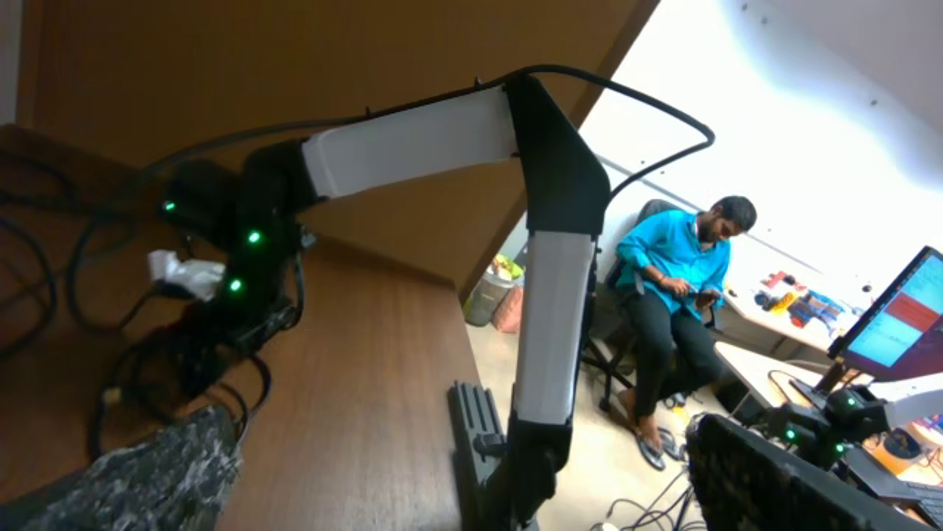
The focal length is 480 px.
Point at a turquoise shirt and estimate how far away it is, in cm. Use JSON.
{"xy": [659, 244], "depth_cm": 248.3}
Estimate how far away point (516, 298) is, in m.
2.75
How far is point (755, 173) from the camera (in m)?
2.49
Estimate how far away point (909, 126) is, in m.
2.42
